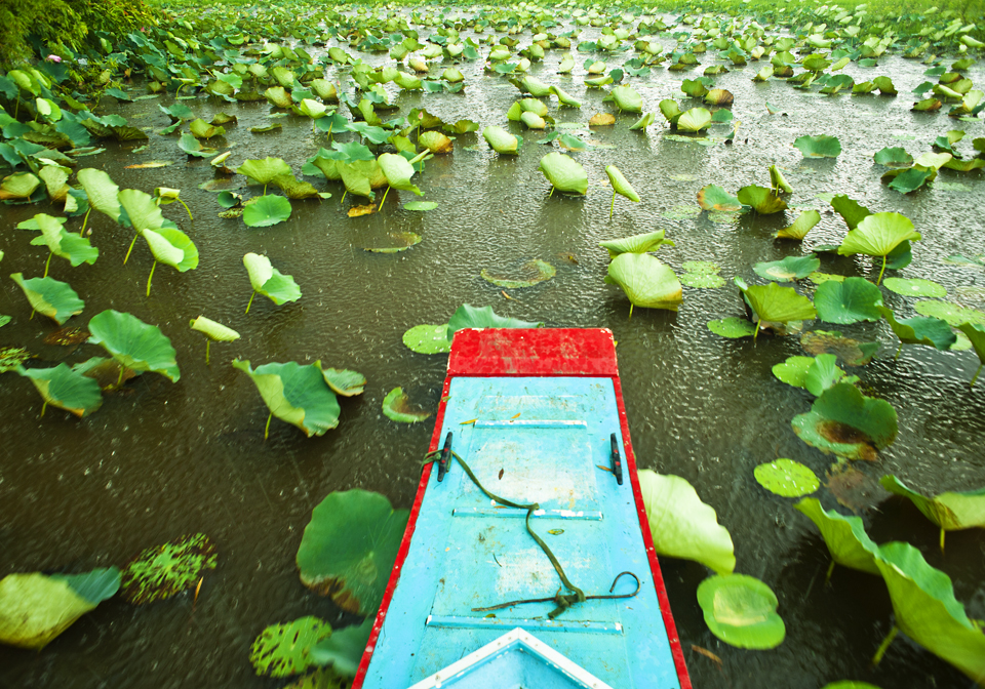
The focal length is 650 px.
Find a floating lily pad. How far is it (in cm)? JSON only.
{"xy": [351, 549], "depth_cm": 243.5}
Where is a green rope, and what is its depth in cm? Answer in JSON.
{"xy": [547, 551], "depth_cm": 213.7}
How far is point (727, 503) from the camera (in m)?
2.708
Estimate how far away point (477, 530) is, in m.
2.244
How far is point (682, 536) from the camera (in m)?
2.338
